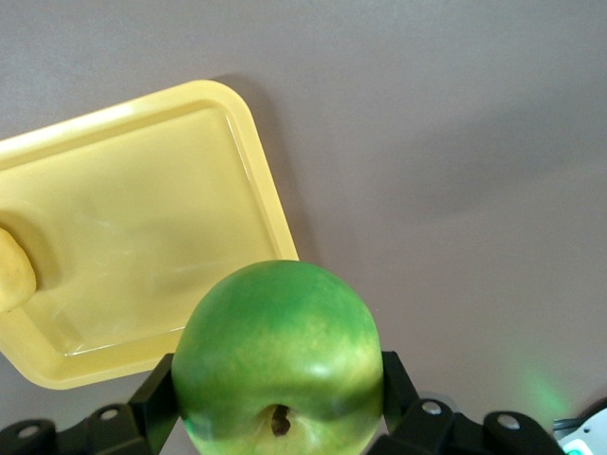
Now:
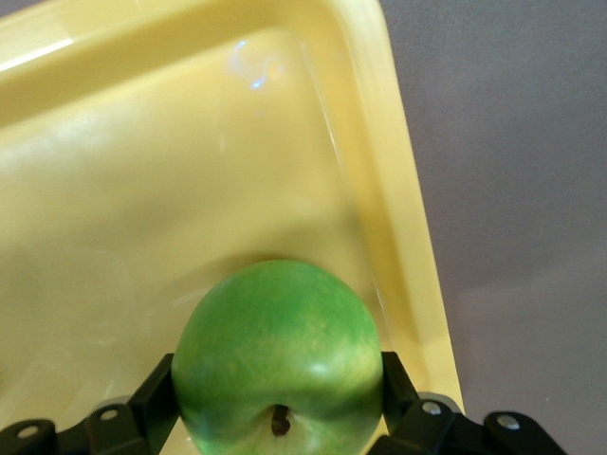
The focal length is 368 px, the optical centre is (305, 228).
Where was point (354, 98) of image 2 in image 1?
[241, 142]
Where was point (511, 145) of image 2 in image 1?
[332, 163]
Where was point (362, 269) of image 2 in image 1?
[259, 221]
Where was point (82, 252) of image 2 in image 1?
[120, 203]
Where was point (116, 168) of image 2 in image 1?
[139, 164]
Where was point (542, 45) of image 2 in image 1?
[339, 118]
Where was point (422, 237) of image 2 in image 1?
[276, 204]
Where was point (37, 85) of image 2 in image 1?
[110, 129]
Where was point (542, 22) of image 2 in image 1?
[337, 108]
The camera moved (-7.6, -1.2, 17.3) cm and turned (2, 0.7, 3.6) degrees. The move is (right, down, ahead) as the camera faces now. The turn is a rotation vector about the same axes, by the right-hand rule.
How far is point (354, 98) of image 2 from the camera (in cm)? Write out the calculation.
In image 1: (241, 142)
Lens distortion: small
Without the rotation = (241, 142) rotated by (-2, -0.7, -3.6) degrees = (232, 160)
Disparity in x = 232 - 354 = -122 px
Pixels from centre = 232 - 305 = -73 px
Depth = (focal length · move right - pixels from centre · move ahead) / disparity = (368 · (-7.6) - (-73) · 17.3) / (-122) = (-2796.8 - (-1262.9)) / (-122) = -1533.9 / (-122) = 12.6 cm
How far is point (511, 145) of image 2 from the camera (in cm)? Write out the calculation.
In image 1: (332, 163)
Lens distortion: small
Without the rotation = (332, 163) rotated by (-2, -0.7, -3.6) degrees = (324, 175)
Disparity in x = 324 - 511 = -187 px
Pixels from centre = 324 - 305 = 19 px
Depth = (focal length · move right - pixels from centre · move ahead) / disparity = (368 · (-7.6) - 19 · 17.3) / (-187) = (-2796.8 - 328.7) / (-187) = -3125.5 / (-187) = 16.7 cm
